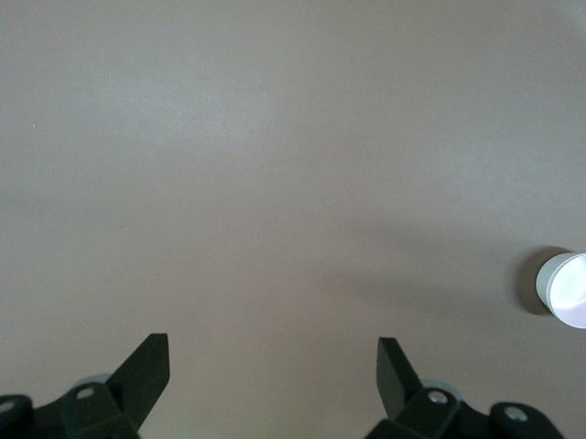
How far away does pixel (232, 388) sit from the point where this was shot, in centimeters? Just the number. 62.8
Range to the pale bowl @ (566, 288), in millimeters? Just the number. 548
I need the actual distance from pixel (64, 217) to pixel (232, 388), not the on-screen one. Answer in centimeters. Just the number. 41.0
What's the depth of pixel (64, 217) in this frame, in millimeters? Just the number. 587
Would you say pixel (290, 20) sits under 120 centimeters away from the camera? Yes.
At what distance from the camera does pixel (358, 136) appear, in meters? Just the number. 0.556
